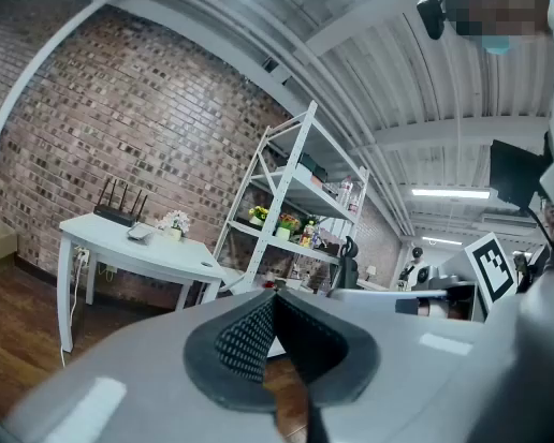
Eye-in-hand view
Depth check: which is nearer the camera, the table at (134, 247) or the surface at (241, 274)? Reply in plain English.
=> In this photo, of the table at (134, 247) and the surface at (241, 274), the one closer to the camera is the table at (134, 247).
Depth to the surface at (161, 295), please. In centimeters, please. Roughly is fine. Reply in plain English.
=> From the viewpoint of this photo, the surface at (161, 295) is 112 centimeters away.
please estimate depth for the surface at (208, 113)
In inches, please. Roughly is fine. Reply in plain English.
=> In camera coordinates, the surface at (208, 113) has a depth of 44 inches.
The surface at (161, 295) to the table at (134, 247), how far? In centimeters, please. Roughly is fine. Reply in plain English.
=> As the crow flies, the surface at (161, 295) to the table at (134, 247) is 81 centimeters.
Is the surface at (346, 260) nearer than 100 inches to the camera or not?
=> Yes
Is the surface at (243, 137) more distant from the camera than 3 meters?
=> No
